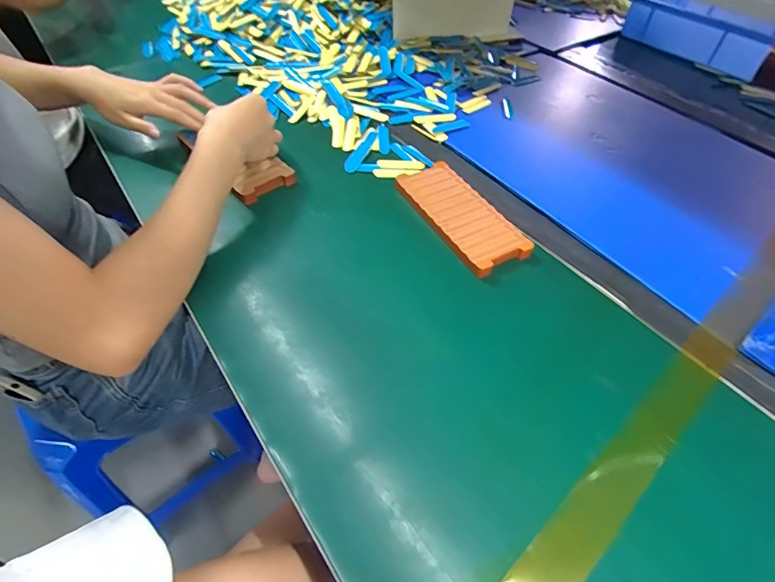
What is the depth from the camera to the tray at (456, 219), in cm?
48.3
